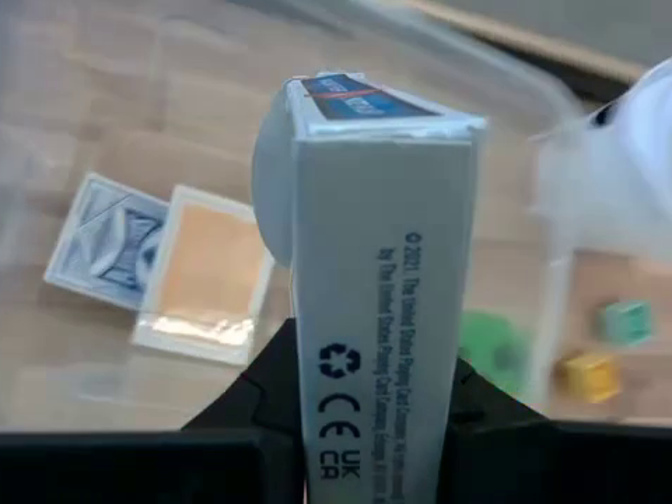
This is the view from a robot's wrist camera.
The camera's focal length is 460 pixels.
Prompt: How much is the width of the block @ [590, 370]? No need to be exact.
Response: roughly 0.05 m

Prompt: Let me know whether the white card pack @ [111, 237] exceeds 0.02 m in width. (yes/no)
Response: yes

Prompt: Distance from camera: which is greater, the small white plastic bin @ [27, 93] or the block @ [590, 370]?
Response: the block

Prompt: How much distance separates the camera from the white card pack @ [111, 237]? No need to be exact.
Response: roughly 0.25 m

